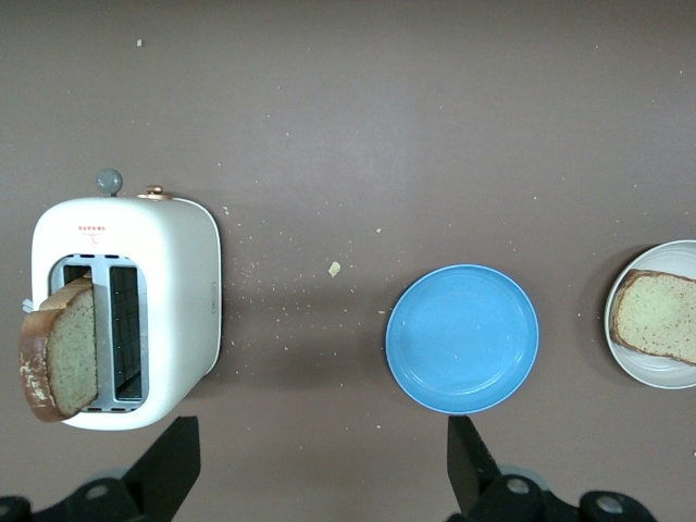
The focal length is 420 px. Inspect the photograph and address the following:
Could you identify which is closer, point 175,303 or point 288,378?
point 175,303

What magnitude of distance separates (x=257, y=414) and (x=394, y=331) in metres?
0.22

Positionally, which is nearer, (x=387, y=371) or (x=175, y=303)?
(x=175, y=303)

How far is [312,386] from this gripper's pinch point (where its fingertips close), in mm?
414

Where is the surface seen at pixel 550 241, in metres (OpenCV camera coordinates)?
(0.260, -0.031, 0.548)

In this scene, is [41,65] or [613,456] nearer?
[41,65]

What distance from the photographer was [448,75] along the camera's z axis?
20.35 inches

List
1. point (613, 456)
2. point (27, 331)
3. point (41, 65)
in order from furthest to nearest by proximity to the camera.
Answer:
point (613, 456), point (41, 65), point (27, 331)

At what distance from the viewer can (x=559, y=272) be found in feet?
1.81

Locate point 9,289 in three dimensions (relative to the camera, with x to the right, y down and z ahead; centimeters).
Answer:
(-44.1, 3.1, 53.8)

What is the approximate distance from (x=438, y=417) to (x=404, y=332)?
0.436 ft

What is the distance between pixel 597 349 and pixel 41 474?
0.78 meters

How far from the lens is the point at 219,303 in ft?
1.74

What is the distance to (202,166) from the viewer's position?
52.3 cm

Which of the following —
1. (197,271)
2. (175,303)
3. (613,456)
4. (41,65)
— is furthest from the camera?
(613,456)

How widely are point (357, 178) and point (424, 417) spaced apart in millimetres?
332

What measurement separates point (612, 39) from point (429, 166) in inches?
10.77

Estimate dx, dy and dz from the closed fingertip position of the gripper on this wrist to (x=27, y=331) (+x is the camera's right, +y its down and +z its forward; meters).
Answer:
(-0.236, -0.013, 0.153)

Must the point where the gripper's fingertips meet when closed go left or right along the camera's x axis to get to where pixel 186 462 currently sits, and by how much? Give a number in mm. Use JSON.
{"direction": "left", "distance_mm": 45}

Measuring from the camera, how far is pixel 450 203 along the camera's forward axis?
53.8 cm

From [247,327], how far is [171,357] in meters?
0.16

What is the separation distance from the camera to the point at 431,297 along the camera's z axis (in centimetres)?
54.6

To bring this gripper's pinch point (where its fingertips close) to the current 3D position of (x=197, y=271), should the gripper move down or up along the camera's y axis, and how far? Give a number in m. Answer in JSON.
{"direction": "up", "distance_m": 0.056}

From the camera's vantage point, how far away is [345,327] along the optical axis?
55.5 cm

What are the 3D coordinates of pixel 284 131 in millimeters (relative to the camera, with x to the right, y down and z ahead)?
(-83, -167, 521)

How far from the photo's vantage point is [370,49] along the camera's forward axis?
510 mm

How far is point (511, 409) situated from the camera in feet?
1.89
